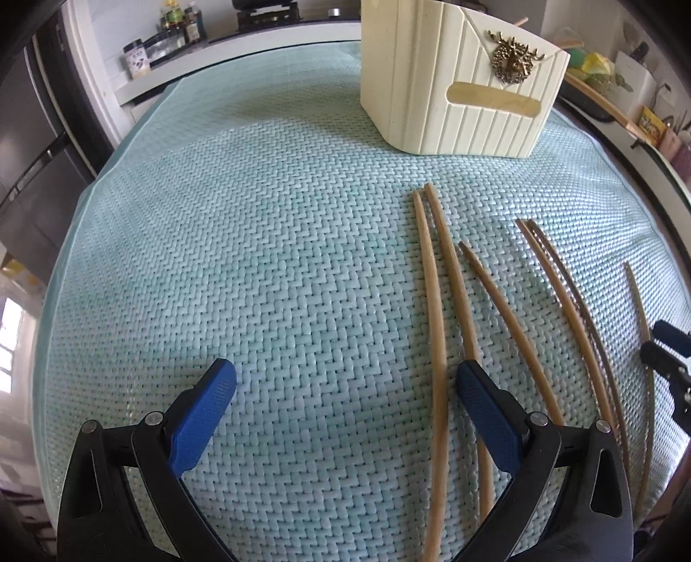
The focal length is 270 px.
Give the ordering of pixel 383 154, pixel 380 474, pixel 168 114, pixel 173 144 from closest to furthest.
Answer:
1. pixel 380 474
2. pixel 383 154
3. pixel 173 144
4. pixel 168 114

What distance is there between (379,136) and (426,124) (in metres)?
0.053

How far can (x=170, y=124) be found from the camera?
254 mm

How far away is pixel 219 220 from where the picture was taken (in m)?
0.158

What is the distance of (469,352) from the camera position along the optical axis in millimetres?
112

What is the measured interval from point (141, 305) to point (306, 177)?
14.0cm

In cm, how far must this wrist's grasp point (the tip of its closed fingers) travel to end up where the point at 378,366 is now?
2.3

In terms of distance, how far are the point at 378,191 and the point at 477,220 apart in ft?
0.220

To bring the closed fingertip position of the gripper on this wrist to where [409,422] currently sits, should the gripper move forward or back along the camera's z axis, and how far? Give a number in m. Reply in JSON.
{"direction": "back", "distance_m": 0.029}

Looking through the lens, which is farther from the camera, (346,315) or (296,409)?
(346,315)

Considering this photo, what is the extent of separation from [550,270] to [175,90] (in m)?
0.645

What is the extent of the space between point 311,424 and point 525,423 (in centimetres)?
8.3

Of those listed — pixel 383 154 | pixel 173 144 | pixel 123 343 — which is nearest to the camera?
pixel 123 343

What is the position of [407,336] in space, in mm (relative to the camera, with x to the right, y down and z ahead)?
(30, 24, 120)

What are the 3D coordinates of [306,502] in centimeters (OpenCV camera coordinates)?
(-1.6, 9.1, 8.4)

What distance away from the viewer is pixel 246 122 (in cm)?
22.2

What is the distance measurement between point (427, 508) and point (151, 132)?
463 mm

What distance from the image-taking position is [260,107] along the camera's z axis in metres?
0.243

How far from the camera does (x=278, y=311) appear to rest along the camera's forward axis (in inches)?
5.02

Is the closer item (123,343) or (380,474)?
(380,474)

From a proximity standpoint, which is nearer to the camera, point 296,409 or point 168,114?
point 296,409

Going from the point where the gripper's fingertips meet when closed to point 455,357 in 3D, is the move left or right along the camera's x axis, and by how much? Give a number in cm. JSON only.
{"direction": "right", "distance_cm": 5.3}

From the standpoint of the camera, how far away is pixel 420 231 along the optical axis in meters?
0.146

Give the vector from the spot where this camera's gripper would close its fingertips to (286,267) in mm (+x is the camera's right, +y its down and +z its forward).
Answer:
(-30, -45, 9)

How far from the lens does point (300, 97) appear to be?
9.83 inches

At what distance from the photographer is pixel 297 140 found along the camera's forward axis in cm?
19.9

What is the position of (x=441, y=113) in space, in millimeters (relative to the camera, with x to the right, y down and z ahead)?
(69, -122, 151)
